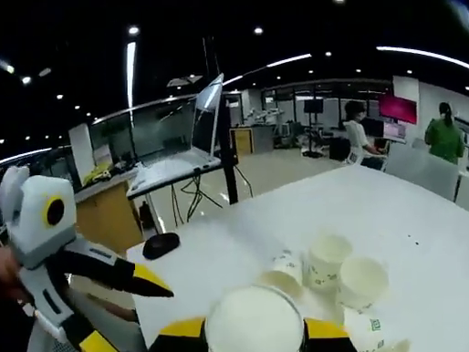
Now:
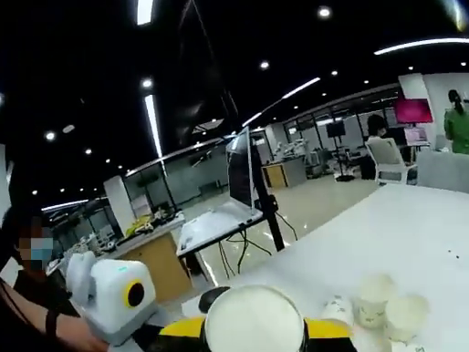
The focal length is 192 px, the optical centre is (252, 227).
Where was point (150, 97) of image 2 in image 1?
[132, 44]
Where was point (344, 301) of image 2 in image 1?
[294, 257]
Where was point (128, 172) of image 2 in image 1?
[95, 120]
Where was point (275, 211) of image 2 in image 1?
[234, 164]
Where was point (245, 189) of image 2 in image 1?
[207, 135]
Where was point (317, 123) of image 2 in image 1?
[297, 97]
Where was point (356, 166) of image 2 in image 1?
[326, 145]
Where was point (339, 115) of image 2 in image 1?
[321, 94]
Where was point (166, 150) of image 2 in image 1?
[137, 101]
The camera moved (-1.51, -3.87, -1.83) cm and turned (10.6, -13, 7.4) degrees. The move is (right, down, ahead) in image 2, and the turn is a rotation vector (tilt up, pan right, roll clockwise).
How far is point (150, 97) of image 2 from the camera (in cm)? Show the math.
Match in image 1: (132, 44)
Lens distortion: too large to triangulate
Estimated depth ≈ 193.9 cm
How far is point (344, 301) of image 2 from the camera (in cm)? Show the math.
Match in image 1: (294, 257)
Lens distortion: too large to triangulate
Estimated depth ≈ 28.1 cm
